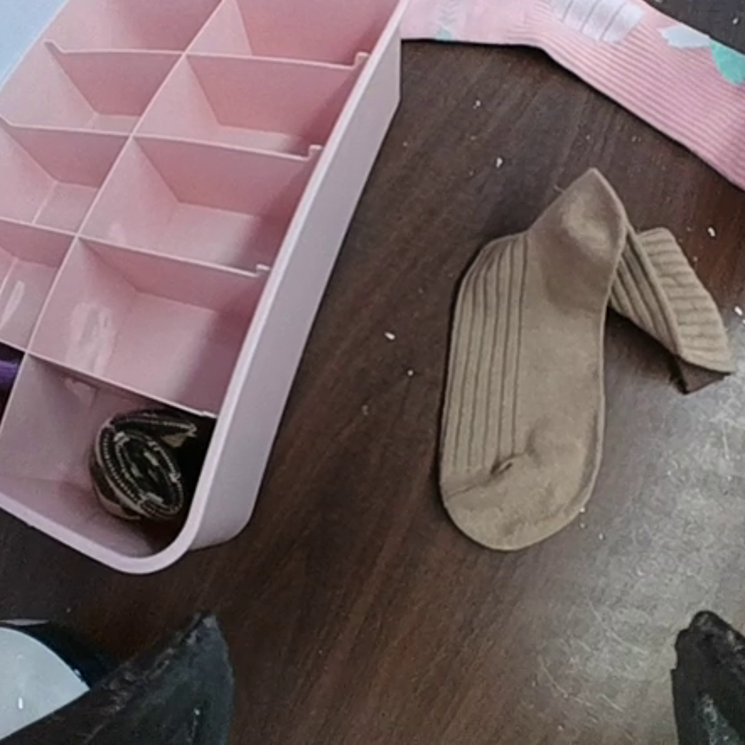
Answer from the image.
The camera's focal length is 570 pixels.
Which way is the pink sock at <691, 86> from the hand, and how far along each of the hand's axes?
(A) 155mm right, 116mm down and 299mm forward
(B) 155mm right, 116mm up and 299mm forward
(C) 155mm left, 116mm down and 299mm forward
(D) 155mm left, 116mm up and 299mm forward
B
